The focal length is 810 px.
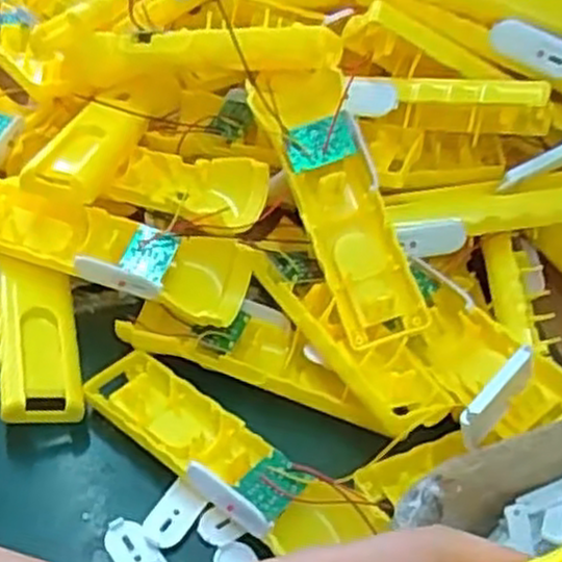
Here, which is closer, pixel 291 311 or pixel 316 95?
pixel 291 311

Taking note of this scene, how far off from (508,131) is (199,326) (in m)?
0.210

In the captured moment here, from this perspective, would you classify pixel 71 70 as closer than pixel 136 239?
No

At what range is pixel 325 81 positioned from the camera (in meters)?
0.478

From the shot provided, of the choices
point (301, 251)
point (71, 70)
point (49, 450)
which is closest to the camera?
point (49, 450)

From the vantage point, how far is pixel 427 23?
48.1 cm

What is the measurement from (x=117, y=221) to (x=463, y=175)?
0.654 feet

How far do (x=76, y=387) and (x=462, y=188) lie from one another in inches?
9.67

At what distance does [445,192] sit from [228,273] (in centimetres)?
13.5

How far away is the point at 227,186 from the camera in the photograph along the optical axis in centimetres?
47.0

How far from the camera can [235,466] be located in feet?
1.232

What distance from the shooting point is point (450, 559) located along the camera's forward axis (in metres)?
0.258

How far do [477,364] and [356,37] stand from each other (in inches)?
7.82

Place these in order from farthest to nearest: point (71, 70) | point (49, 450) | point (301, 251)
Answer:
point (71, 70) → point (301, 251) → point (49, 450)

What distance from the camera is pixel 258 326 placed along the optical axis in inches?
17.66

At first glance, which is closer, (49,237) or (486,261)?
(49,237)

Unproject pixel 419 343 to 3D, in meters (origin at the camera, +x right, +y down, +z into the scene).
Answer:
(0.073, 0.034, 0.437)

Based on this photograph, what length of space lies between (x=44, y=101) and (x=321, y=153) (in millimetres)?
203

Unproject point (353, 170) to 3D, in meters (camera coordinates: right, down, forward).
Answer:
(0.038, -0.059, 0.444)

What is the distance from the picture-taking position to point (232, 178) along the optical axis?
0.468m

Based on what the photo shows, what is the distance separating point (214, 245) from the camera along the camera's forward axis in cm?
44.0

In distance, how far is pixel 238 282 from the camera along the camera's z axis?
1.451ft

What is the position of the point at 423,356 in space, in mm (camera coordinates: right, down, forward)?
(75, 41, 438)
